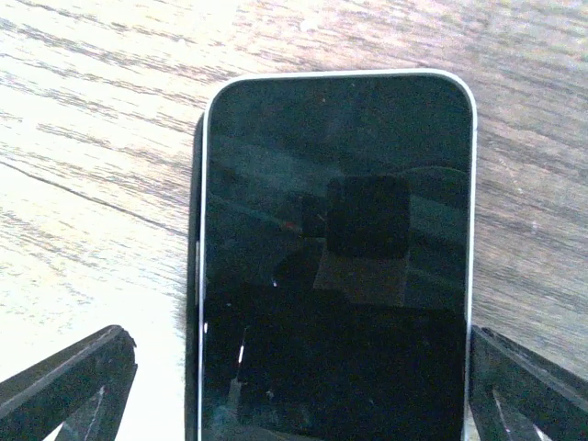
> If I'm looking through this camera, how far away is the point at (209,341)?
About 10.0 centimetres from the camera.
> Camera-to-point at (564,102) range?
Around 10.9 centimetres.
> how far is the point at (33,69) from the point at (551,70) in real life
Straight line: 17.0 centimetres.
> Which object has the greater depth, the point at (280,288) or the point at (33,69)?
The point at (33,69) is farther.
> What's the z-distance of the point at (495,32) from the camera?
I'd estimate 11.1 centimetres.
